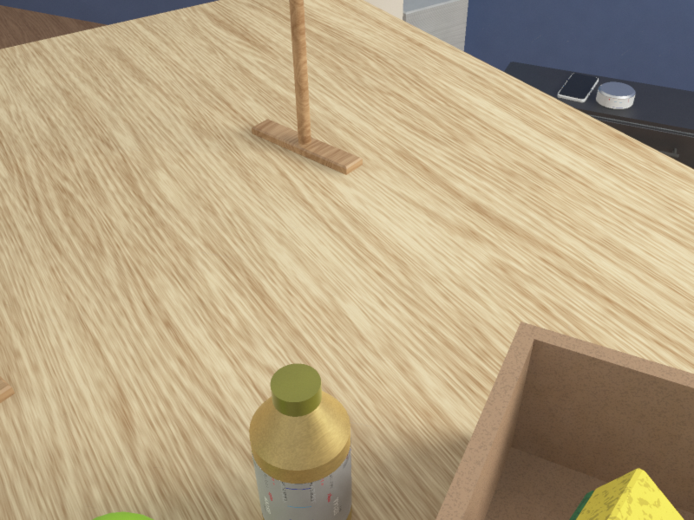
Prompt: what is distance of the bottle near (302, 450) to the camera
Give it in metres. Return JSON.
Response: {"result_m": 0.423}

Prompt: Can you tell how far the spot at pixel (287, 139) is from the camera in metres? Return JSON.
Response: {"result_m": 0.896}

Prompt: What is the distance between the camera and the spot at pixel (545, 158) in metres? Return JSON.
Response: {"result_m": 0.874}

